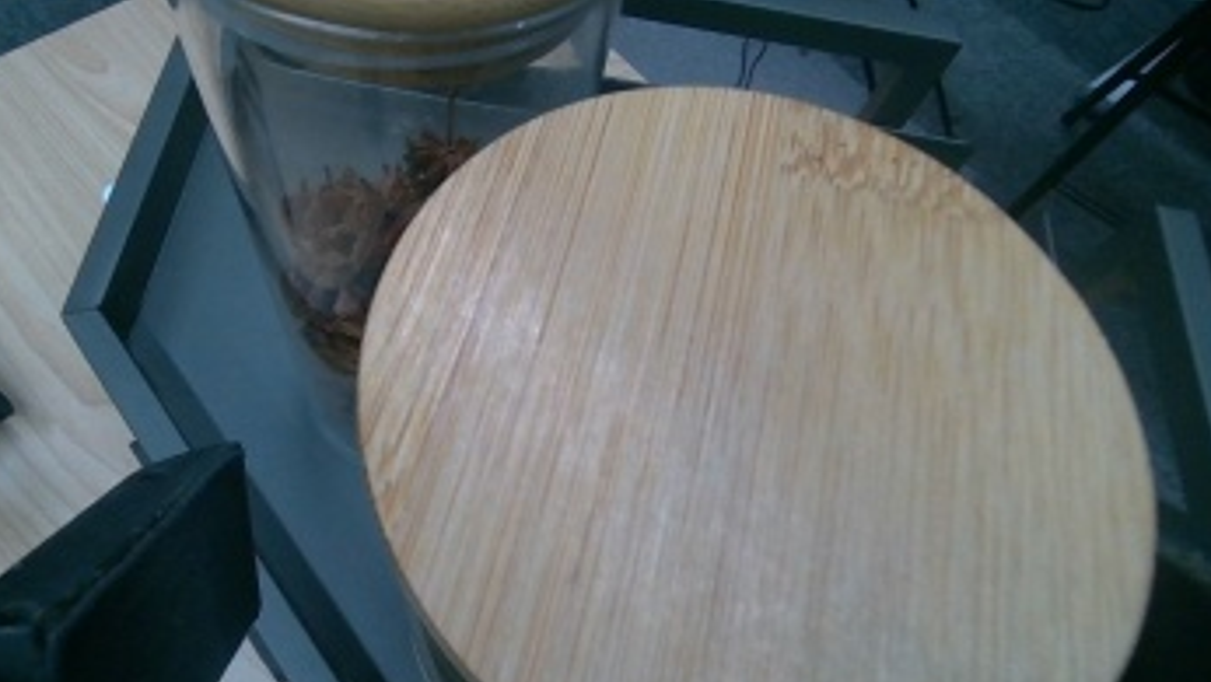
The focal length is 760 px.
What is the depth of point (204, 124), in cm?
25.6
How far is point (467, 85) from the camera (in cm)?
9.1
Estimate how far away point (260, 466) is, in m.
0.218
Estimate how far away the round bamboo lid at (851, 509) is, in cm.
5.8
